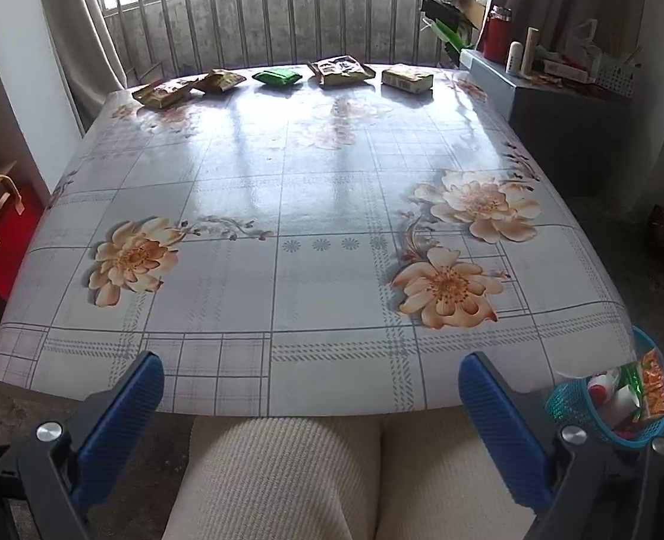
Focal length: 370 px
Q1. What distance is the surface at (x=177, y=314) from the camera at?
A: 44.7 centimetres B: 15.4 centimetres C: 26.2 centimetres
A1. C

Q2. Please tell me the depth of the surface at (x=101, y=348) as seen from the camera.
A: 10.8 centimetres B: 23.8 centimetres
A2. B

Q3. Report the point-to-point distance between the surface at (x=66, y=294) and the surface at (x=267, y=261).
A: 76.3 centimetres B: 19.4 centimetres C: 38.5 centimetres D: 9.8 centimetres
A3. B

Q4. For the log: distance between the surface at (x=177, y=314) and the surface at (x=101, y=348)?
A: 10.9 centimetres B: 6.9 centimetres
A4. B

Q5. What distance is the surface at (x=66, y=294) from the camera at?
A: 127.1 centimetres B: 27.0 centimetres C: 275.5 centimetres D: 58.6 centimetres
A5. B

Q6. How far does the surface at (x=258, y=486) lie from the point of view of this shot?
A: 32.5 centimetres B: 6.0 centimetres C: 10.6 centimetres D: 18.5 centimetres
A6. D

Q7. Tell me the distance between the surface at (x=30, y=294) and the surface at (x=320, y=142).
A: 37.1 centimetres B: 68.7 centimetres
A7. A

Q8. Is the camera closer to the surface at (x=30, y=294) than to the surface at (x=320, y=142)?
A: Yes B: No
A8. A

